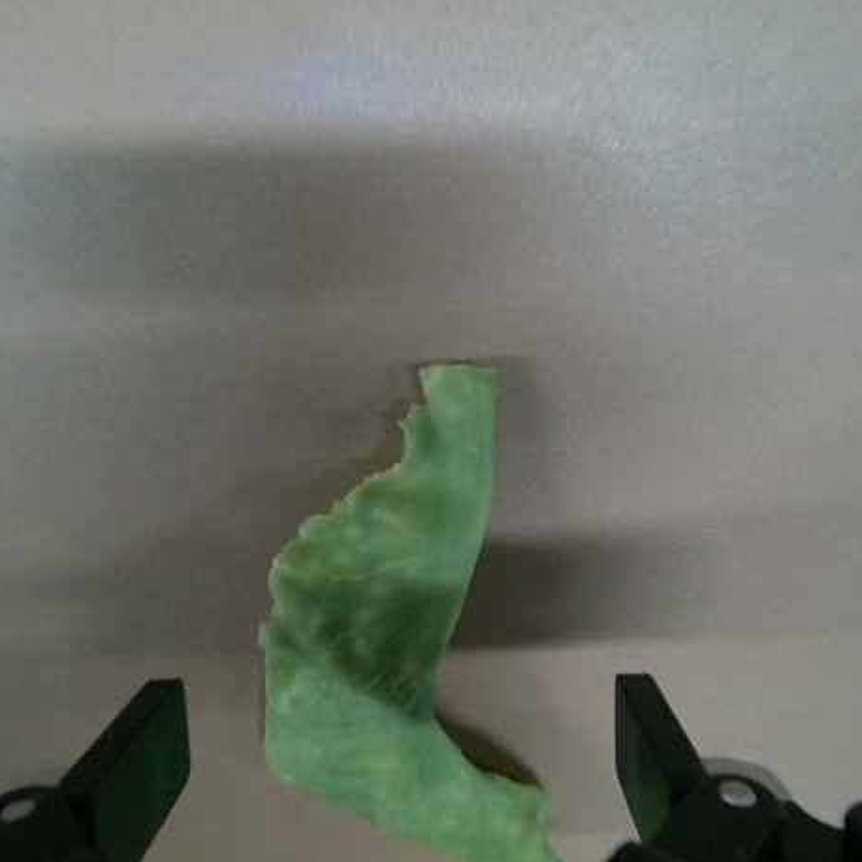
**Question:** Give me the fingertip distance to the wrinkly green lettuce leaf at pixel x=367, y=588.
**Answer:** The gap is 2.8 cm.

